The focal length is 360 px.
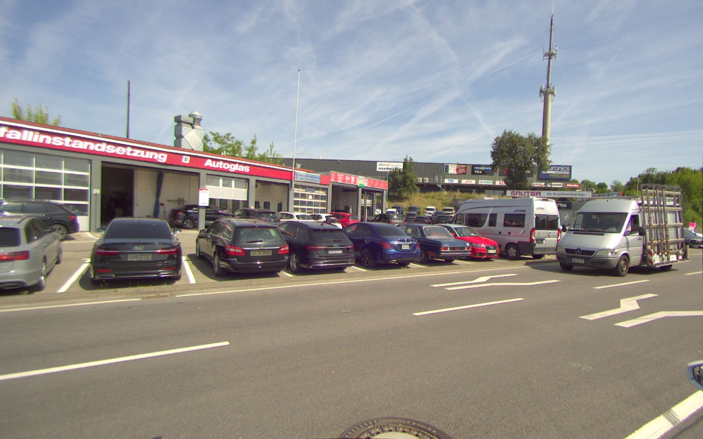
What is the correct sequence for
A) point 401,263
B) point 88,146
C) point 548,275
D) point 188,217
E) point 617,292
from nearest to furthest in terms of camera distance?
point 617,292, point 548,275, point 401,263, point 88,146, point 188,217

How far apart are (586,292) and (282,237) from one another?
7430 millimetres

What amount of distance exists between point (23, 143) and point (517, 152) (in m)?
61.5

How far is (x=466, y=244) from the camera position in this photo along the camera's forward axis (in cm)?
1353

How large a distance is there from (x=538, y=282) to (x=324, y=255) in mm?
5710

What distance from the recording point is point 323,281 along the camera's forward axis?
914 cm

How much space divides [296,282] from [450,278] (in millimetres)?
4144

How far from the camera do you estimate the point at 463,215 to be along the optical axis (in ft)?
60.5

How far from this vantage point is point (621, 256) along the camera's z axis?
11531mm

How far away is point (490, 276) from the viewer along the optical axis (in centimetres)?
1032

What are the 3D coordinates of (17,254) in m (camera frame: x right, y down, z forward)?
(-6.39, 0.59, 6.84)

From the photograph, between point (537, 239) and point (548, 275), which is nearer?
point (548, 275)

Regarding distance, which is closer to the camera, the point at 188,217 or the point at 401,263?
the point at 401,263

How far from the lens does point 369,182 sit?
37291 millimetres

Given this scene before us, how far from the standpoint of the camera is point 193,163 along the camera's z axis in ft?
72.1

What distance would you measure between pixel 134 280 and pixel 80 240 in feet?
30.7

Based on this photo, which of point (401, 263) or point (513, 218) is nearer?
point (401, 263)

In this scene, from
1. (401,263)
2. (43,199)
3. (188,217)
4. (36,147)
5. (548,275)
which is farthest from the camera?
(188,217)

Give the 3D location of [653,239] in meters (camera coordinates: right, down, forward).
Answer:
(10.30, 0.58, 12.41)

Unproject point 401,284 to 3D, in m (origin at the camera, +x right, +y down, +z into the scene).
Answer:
(1.14, 1.43, 8.66)

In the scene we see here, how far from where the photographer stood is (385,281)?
9199mm

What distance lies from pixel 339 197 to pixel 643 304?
37349mm

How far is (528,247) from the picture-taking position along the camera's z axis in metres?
15.4
